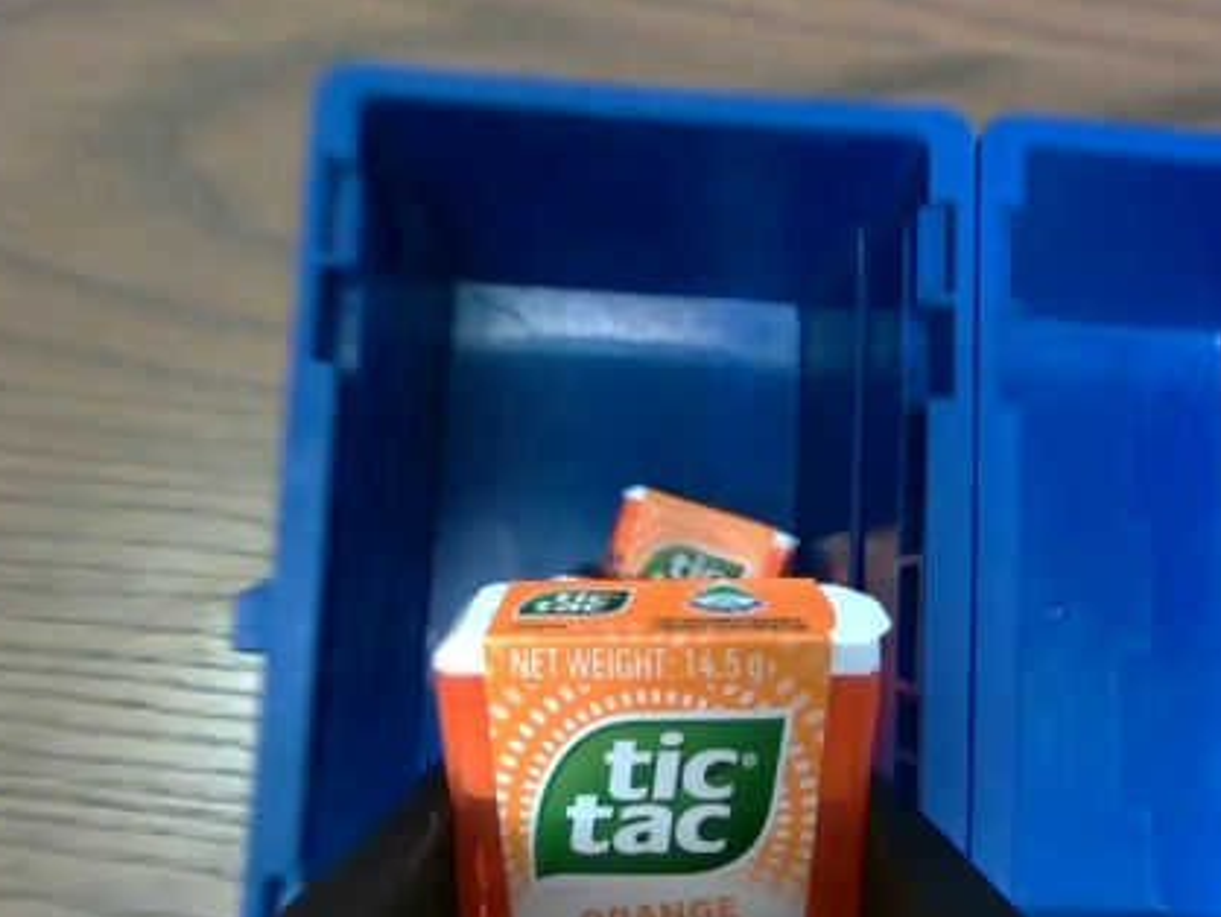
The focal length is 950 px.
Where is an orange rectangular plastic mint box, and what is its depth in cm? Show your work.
Pixel: (655, 705)
Opposite edges: (454, 788), (866, 788)
Apparent size = 866 - 454 = 412 px
Real size: about 3.2 cm
Depth = focal length * real size / apparent size = 950 * 3.2 / 412 = 7.4 cm
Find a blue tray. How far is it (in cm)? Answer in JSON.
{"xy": [1149, 369], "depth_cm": 21.8}
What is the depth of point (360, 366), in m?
0.143
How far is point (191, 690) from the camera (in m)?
0.206
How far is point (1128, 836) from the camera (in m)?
0.206
